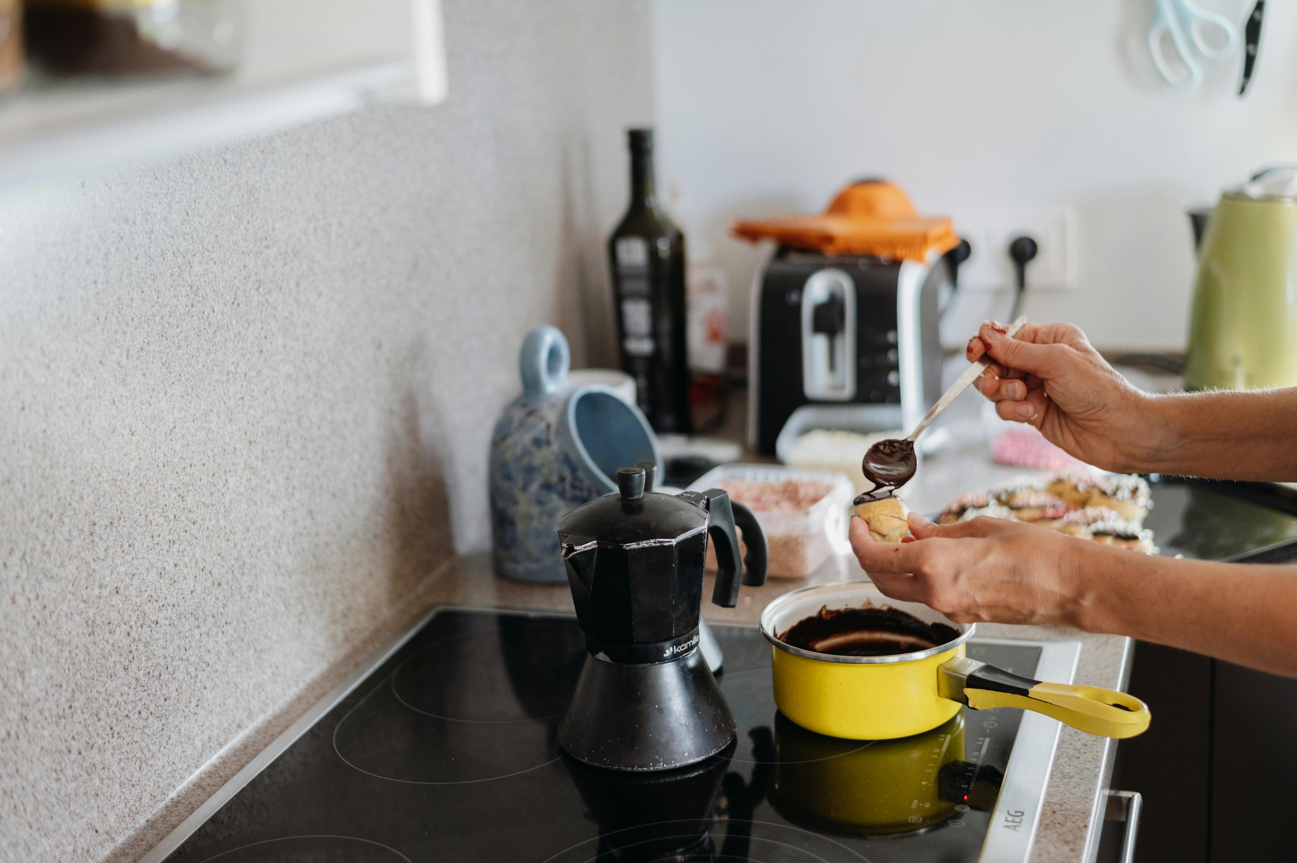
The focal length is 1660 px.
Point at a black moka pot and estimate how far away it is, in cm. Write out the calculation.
Pixel: (651, 620)
Opposite edges: (636, 768), (651, 467)
Size in pixels = sqrt((651 - 636)^2 + (768 - 467)^2) = 301 px
True size ≈ 20.2 cm
Distance = focal length * true size / size in pixels = 1660 * 20.2 / 301 = 111.4 cm
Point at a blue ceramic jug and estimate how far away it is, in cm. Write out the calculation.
Pixel: (555, 456)
Opposite edges: (519, 578), (566, 339)
Size in pixels = sqrt((566 - 519)^2 + (578 - 339)^2) = 244 px
True size ≈ 20.3 cm
Distance = focal length * true size / size in pixels = 1660 * 20.3 / 244 = 138.1 cm
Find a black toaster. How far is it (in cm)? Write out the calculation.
Pixel: (842, 344)
Opposite edges: (751, 386), (948, 282)
Size in pixels = sqrt((948 - 751)^2 + (386 - 282)^2) = 223 px
True size ≈ 22.3 cm
Distance = focal length * true size / size in pixels = 1660 * 22.3 / 223 = 166.0 cm
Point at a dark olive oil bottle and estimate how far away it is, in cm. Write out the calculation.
Pixel: (650, 297)
Opposite edges: (634, 129), (665, 430)
Size in pixels = sqrt((665 - 634)^2 + (430 - 129)^2) = 303 px
True size ≈ 31.4 cm
Distance = focal length * true size / size in pixels = 1660 * 31.4 / 303 = 172.0 cm
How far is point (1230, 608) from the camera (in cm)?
101.5
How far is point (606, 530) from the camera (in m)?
1.089
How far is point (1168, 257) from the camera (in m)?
1.867
